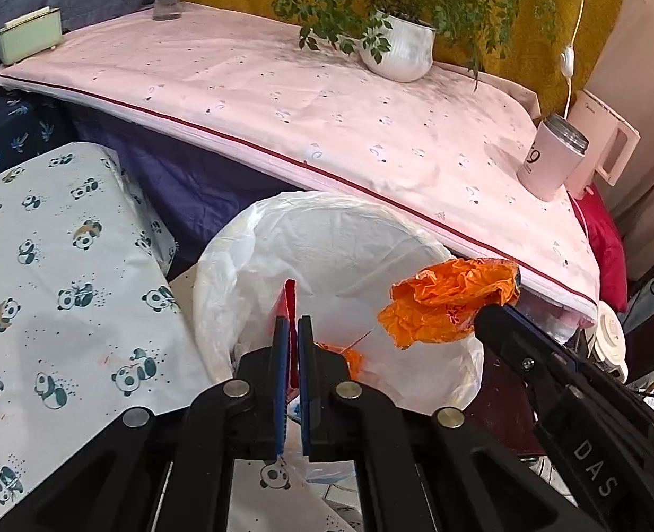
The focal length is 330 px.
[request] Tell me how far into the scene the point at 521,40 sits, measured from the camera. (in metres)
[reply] about 0.578 metres
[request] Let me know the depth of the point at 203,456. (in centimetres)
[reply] about 5.6 centimetres
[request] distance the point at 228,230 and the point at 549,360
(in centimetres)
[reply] about 25.2 centimetres
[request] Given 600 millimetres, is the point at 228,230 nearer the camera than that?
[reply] yep
